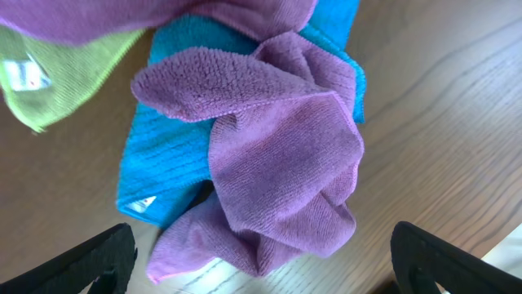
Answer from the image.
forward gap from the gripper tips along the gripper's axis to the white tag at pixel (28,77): 12 centimetres
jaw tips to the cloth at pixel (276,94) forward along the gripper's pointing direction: 8 centimetres
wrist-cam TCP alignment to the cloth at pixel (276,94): Right 1 centimetre / up 4 centimetres
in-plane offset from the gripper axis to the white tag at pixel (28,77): Left 17 centimetres, up 4 centimetres
